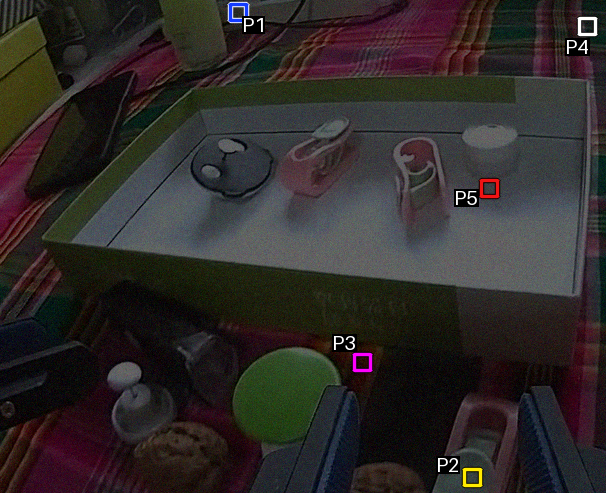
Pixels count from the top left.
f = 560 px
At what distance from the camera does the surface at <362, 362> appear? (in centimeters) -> 19.7
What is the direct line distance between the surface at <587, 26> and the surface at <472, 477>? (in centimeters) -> 38.2
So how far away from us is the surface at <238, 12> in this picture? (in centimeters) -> 54.0
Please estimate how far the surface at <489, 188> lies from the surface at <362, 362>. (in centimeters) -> 10.7
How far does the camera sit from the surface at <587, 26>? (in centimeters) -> 37.5
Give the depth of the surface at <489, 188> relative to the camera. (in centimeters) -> 24.7
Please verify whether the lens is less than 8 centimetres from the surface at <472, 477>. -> no
